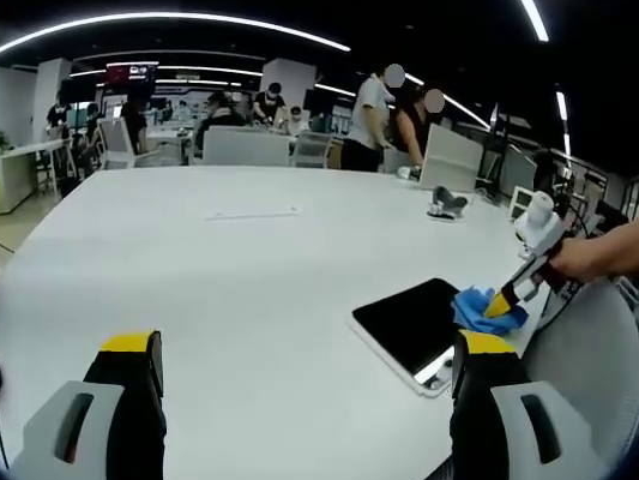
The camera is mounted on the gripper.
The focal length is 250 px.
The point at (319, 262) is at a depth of 466 mm.
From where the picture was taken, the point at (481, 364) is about 72 mm away.
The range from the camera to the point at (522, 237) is 289 mm.
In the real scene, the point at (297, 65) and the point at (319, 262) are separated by 5223 mm, point to point.
